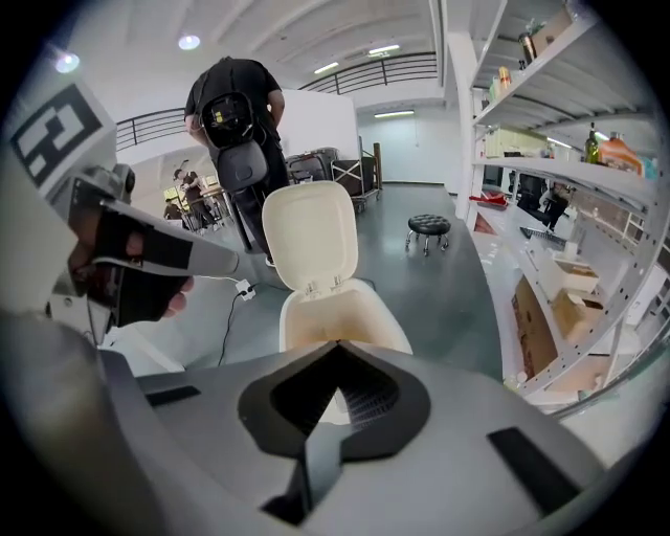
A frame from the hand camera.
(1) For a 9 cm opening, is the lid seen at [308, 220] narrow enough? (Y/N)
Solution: N
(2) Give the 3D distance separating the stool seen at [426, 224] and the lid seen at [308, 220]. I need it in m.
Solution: 1.043 m
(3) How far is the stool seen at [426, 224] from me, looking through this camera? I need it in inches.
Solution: 41.5 in
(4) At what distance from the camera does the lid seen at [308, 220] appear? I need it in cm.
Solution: 31.8 cm
